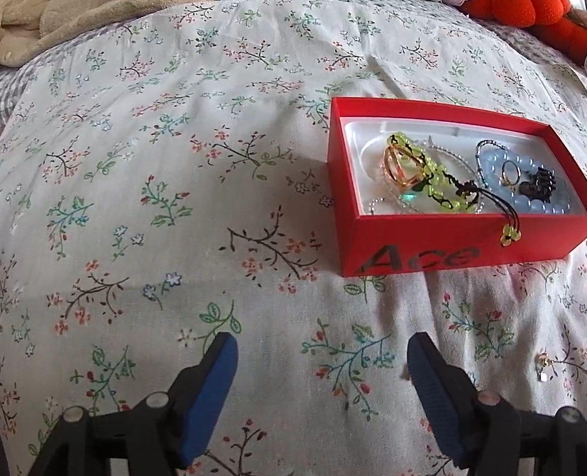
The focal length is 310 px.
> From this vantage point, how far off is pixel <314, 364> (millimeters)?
Approximately 141 mm.
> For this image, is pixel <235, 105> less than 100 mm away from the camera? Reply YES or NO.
NO.
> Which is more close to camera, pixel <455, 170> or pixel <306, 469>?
Pixel <306, 469>.
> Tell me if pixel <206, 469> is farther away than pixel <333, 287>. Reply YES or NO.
NO.
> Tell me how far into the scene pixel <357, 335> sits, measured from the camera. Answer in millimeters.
Approximately 148 mm.
